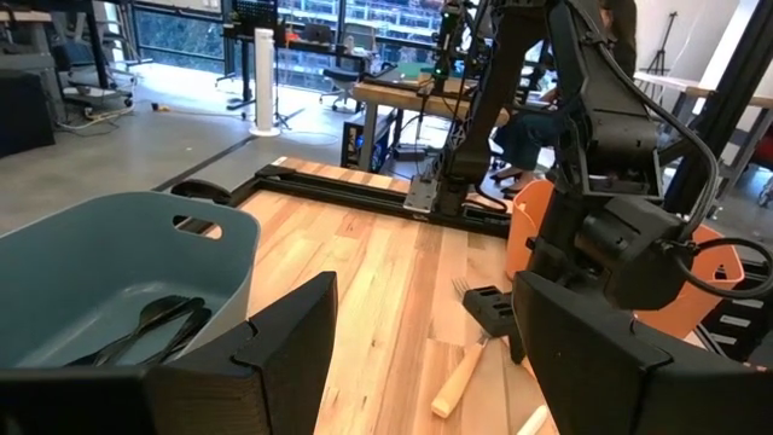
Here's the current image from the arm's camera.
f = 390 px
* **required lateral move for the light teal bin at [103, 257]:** left
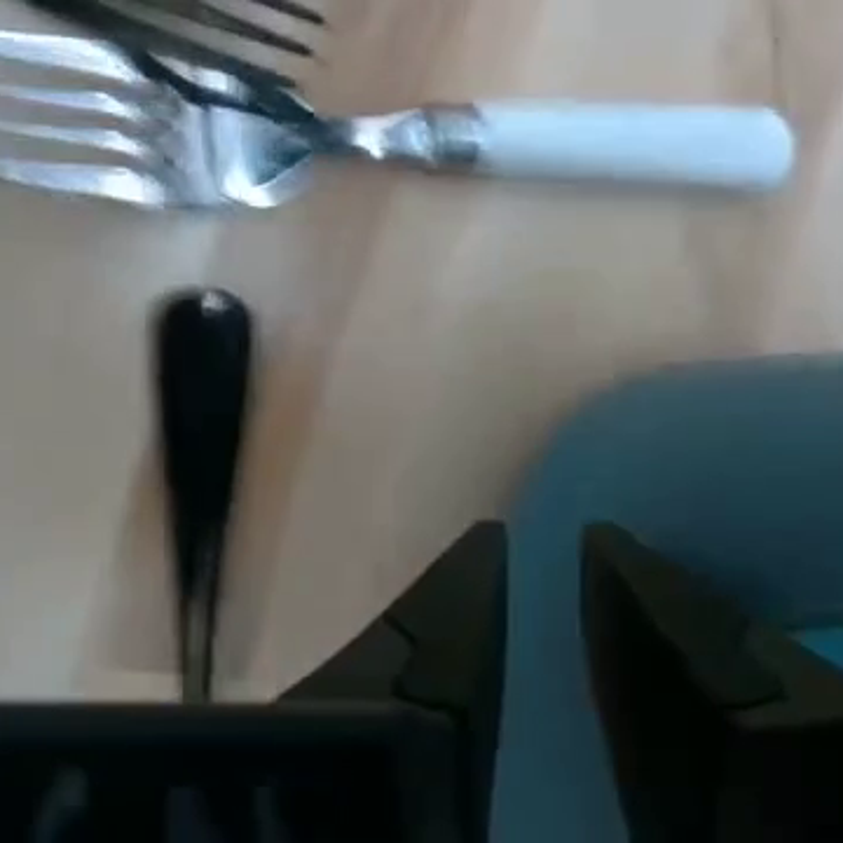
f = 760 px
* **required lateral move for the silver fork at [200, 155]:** left
